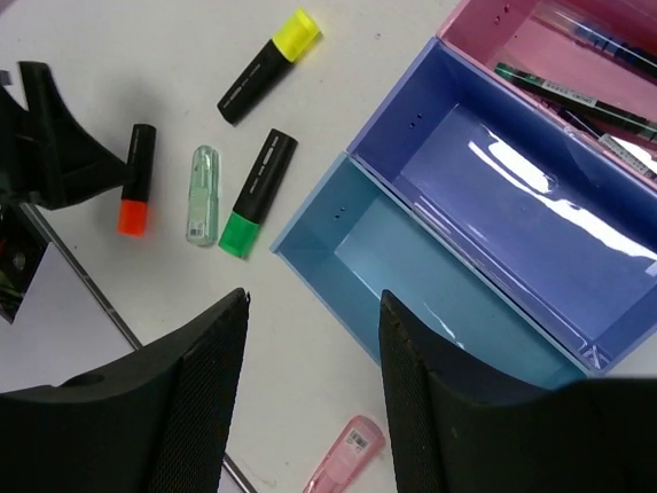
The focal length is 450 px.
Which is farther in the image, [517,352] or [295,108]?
[295,108]

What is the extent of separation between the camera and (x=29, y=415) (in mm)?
44

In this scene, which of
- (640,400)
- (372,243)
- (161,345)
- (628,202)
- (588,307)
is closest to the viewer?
(640,400)

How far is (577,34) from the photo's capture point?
25.7 centimetres

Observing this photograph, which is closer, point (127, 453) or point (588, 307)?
point (127, 453)

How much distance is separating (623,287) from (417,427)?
0.22 metres

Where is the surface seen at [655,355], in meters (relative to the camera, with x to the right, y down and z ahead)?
(0.180, 0.060, 0.243)

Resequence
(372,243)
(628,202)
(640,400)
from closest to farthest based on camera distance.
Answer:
(640,400), (628,202), (372,243)

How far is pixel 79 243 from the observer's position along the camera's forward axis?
477mm

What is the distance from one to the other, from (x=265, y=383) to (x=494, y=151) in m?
0.24

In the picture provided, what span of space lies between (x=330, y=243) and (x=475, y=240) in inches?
3.87

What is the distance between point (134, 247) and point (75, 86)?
0.660 feet

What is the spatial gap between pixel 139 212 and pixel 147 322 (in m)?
0.10

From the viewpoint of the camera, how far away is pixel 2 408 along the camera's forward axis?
0.04m

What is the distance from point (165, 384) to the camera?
0.07 m

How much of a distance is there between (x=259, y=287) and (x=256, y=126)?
0.13 metres

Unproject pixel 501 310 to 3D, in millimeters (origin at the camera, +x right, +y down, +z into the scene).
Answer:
(108, 40, 277)

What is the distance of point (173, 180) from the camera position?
16.31 inches

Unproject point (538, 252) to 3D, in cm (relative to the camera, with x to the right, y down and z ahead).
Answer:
(12.6, 0.4, 26.8)

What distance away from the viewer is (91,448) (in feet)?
0.17

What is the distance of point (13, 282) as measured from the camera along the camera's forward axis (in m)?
0.53

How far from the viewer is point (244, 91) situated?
36.2 cm

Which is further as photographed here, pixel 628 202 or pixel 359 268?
pixel 359 268
